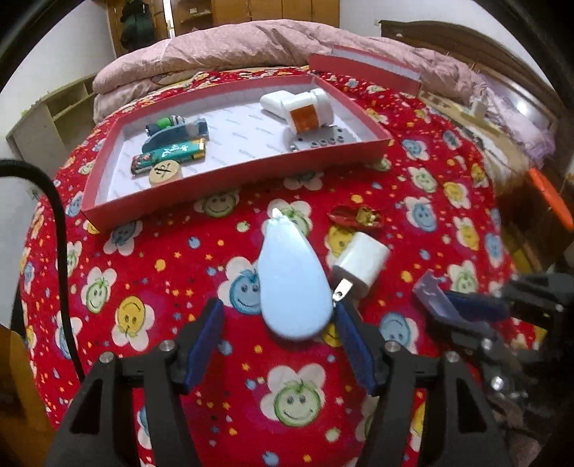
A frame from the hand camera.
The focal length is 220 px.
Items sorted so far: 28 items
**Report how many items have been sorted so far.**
So far, 28 items have been sorted.

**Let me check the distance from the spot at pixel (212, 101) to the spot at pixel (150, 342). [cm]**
27.9cm

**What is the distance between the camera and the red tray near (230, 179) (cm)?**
15.5cm

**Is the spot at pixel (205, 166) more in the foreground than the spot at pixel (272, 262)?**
no

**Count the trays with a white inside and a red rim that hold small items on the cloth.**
There is one such tray.

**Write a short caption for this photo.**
A robot gripper reaches toward small objects on a red floral cloth, with a red-rimmed tray of assorted items behind them.

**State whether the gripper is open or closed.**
It looks open.

